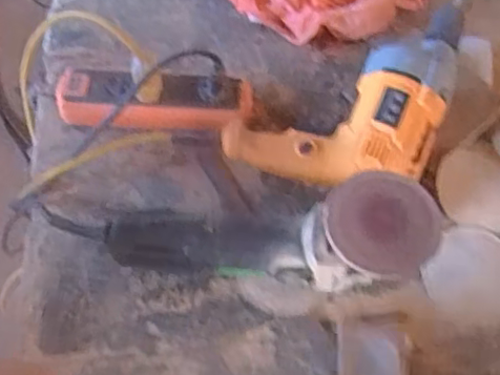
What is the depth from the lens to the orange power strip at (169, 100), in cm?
66.8
